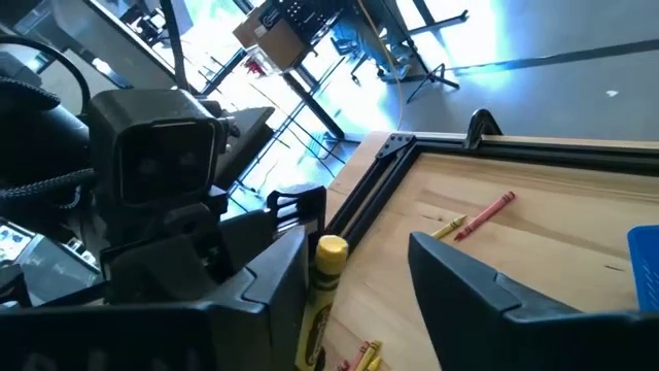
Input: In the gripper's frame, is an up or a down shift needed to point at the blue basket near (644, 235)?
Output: down
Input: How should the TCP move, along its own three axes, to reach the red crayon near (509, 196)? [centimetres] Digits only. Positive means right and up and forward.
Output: [20.6, -10.3, 28.9]
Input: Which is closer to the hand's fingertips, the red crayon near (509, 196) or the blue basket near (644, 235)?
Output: blue basket
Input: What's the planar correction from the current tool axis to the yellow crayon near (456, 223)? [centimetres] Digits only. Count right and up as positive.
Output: [14.9, -14.6]
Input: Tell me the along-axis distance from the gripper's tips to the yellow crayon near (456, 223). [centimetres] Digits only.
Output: 30.1
